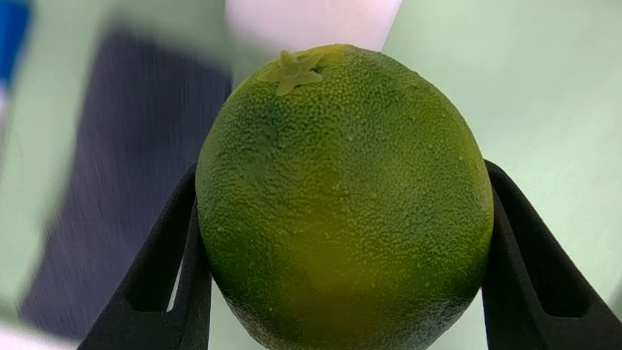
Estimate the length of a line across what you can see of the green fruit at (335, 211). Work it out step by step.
True size ~ 6.0 cm
Edges: (202, 232), (490, 187)
Apparent size = sqrt((490 - 202)**2 + (232 - 187)**2) = 291 px
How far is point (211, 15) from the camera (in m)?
0.192
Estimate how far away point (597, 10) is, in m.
0.188
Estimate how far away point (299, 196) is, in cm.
8.3
